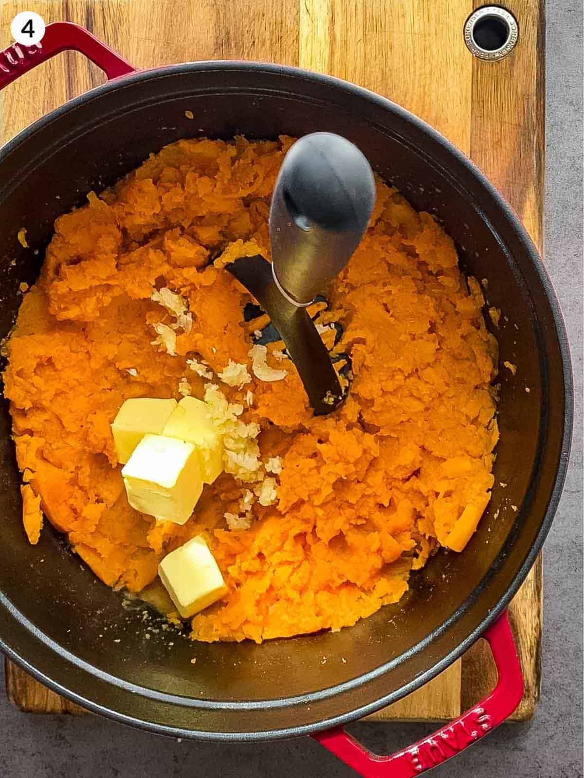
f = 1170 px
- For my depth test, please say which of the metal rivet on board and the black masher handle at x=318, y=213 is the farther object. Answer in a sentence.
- The metal rivet on board is the more distant one.
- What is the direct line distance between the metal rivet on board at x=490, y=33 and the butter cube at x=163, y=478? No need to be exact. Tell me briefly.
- Best guess: 274mm.
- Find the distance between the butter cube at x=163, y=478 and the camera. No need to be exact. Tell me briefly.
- Roughly 563mm from the viewpoint.
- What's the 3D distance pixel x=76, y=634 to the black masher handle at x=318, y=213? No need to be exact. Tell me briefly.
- Close to 280mm.
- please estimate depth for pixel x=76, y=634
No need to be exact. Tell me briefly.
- Estimated at 580mm.
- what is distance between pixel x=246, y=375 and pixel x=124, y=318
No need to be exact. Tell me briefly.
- Best guess: 70mm.
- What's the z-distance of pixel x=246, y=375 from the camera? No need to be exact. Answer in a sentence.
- I'd estimate 598mm.
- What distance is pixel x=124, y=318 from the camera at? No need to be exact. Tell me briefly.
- Roughly 603mm.
